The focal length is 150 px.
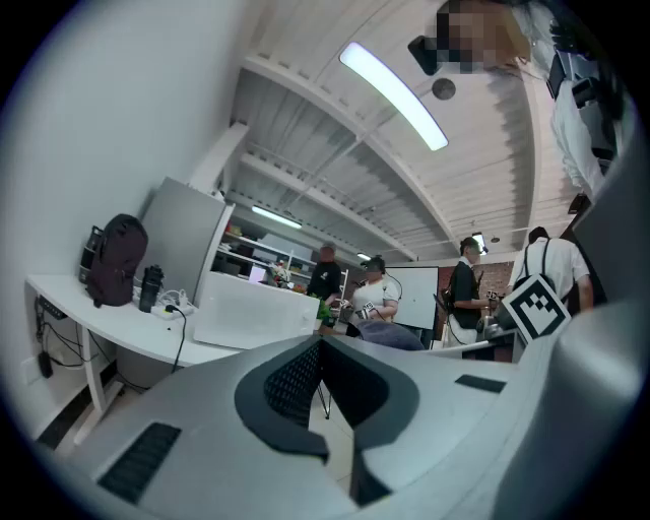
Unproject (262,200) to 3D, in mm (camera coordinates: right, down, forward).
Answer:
(-1531, -1428, 3611)

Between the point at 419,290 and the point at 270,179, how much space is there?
3291 millimetres

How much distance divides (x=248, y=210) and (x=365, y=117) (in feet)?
11.701

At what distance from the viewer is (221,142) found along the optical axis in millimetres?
1412

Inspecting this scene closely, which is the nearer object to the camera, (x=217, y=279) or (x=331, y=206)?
(x=217, y=279)

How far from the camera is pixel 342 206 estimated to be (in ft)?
10.297

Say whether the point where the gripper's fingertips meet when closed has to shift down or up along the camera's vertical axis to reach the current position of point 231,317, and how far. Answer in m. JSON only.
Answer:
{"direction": "down", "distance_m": 0.155}

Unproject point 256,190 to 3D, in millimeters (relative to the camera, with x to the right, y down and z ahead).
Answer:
(-1521, -1522, 3187)

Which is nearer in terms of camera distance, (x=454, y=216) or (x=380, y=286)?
(x=380, y=286)

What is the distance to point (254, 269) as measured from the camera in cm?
311.3

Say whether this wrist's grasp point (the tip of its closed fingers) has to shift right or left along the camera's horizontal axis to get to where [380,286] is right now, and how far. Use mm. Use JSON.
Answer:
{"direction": "right", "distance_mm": 607}

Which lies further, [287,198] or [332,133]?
[287,198]

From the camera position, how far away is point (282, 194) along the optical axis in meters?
3.201

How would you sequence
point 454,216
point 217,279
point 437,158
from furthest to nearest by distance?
point 454,216, point 437,158, point 217,279

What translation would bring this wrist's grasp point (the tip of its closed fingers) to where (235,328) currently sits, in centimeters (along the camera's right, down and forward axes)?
(-31.4, 19.7, 35.3)

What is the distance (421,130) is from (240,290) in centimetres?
177.6

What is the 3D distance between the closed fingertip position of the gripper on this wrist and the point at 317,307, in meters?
0.558

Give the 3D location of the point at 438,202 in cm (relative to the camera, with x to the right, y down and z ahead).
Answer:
(205.4, -96.9, 227.3)

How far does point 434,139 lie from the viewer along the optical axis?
1.018 meters

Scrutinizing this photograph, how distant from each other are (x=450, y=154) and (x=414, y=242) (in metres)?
2.915

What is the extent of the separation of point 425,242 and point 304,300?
14.303ft

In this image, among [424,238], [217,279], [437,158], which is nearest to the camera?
[217,279]

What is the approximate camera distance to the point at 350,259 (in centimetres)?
500.2

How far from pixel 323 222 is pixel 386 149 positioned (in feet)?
9.098

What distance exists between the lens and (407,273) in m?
2.256

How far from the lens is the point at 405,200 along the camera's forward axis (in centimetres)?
251.8

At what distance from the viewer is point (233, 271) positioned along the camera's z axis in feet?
9.578
